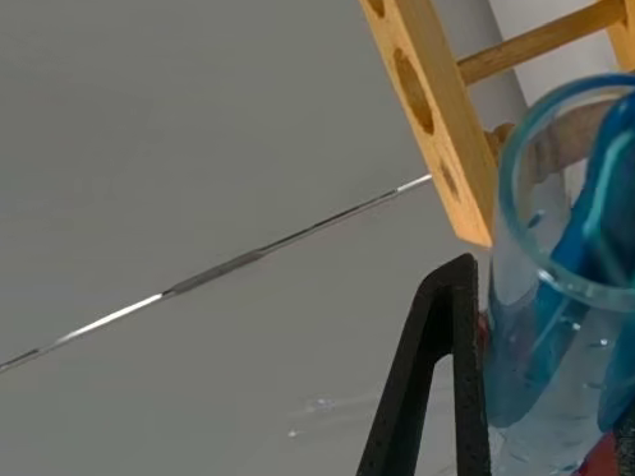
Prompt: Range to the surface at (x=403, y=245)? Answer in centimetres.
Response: 42.8 cm

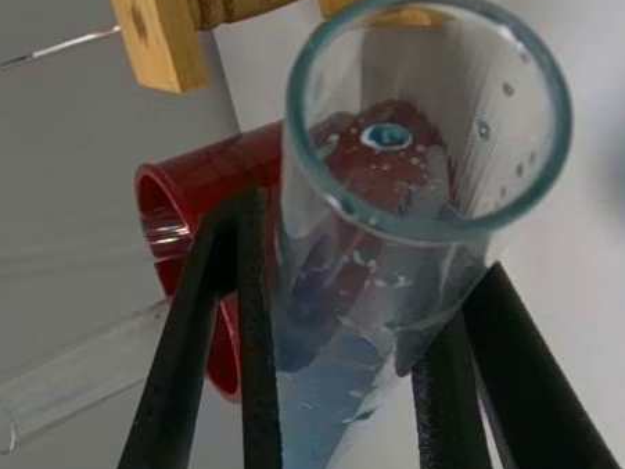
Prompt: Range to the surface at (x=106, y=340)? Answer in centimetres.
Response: 22.7 cm

